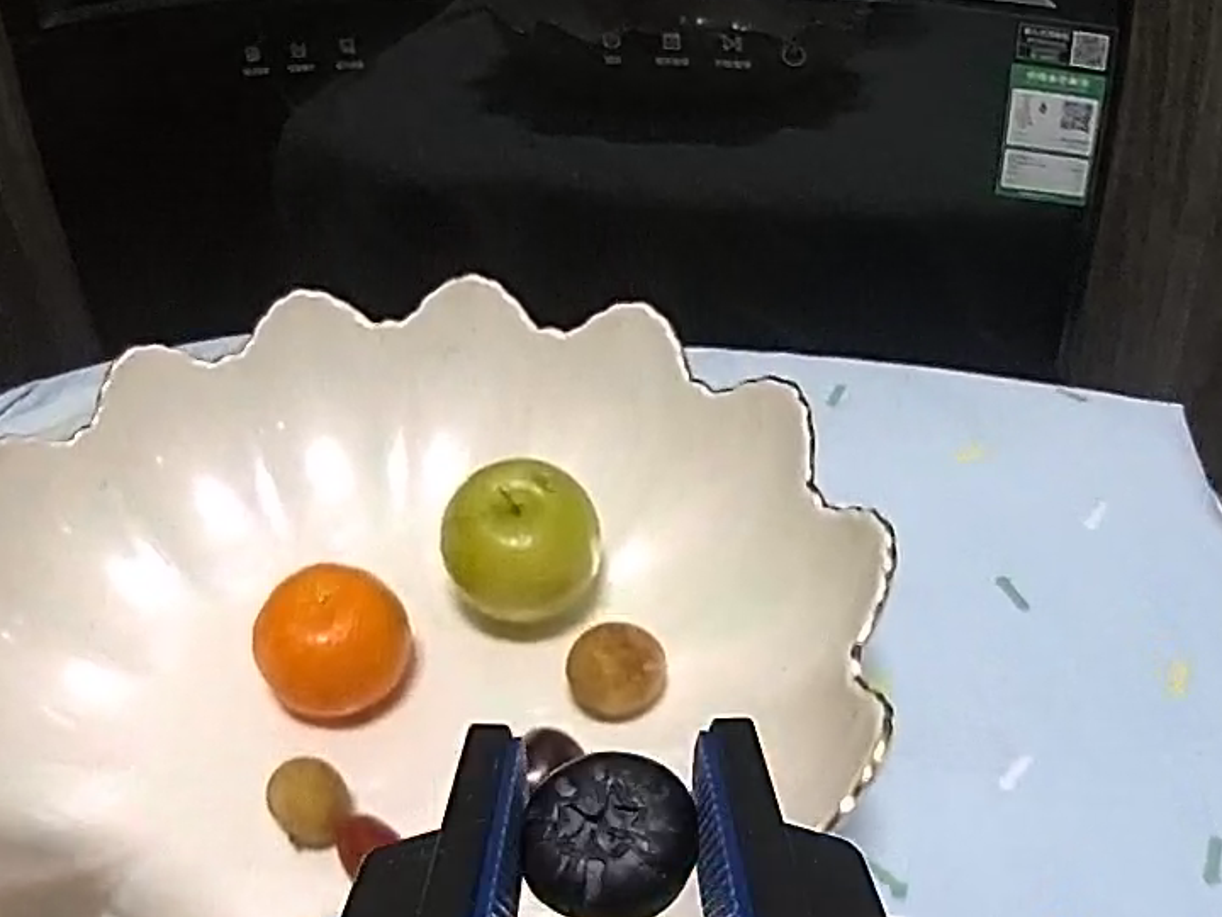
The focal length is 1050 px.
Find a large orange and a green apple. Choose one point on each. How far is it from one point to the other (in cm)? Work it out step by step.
Large orange: at (331, 639), depth ≈ 27.9 cm
Green apple: at (520, 530), depth ≈ 29.6 cm
Gap in the image plane ≈ 5.9 cm
Depth gap = 29.6 − 27.9 = 1.7 cm
Distance = √(gap in the image plane² + depth gap²) = √(5.9² + 1.7²) = 6.1 cm
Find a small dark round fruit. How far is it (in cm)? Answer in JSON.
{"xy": [605, 822], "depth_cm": 10.7}
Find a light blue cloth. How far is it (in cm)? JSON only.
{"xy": [1104, 798], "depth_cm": 26.1}
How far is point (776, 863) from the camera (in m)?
0.088
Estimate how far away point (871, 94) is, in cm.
43.6
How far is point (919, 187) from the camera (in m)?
0.459
